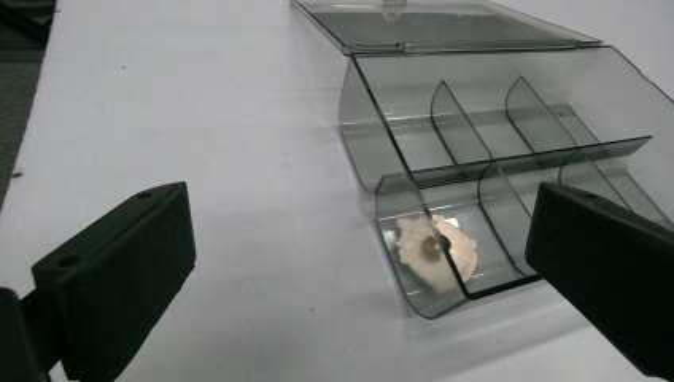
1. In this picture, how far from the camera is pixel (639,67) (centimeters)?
Roughly 30 centimeters
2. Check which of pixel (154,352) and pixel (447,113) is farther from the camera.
Pixel (447,113)
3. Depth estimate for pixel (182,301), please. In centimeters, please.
Roughly 13 centimeters
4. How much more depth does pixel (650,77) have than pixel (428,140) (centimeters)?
Roughly 9 centimeters
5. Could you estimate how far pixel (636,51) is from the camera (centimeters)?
Roughly 32 centimeters
